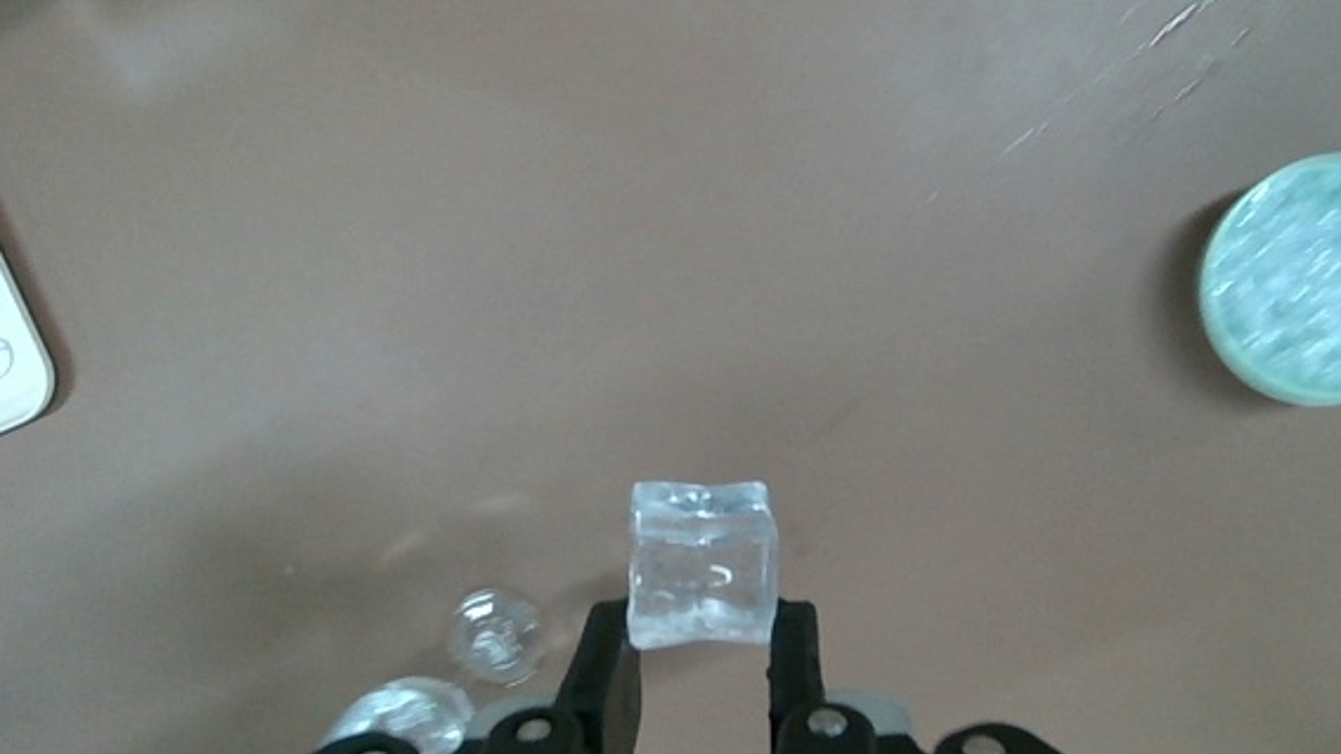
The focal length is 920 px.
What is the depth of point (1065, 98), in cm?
54.9
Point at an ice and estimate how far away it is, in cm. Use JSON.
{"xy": [705, 537], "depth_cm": 16.9}
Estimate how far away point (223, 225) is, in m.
0.603
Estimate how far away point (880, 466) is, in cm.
58.4
